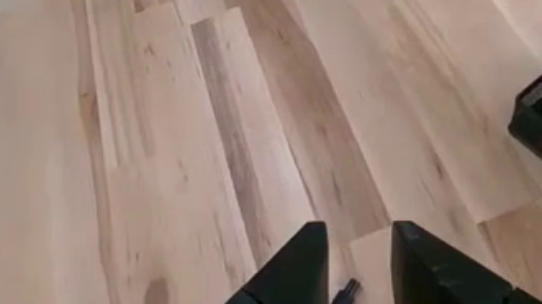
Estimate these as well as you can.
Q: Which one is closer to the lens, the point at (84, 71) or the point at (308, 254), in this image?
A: The point at (308, 254).
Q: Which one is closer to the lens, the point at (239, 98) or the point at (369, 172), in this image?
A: The point at (369, 172).
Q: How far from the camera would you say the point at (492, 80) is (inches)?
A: Approximately 13.5 inches.
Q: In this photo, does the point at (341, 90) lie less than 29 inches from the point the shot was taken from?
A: Yes.
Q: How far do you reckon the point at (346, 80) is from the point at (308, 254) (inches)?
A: Approximately 11.7 inches.
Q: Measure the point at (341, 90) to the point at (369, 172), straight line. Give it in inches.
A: Approximately 2.7 inches.
